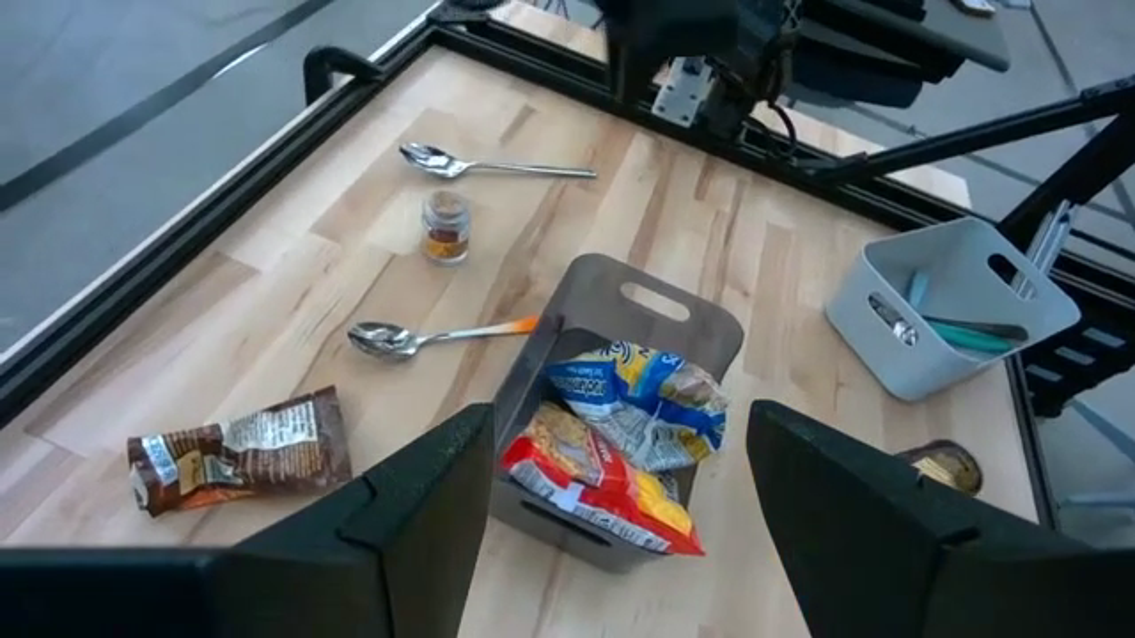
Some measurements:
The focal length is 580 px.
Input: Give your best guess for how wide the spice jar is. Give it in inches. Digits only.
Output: 1.4
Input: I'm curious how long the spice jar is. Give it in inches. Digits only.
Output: 2.4
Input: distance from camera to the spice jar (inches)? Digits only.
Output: 18.3
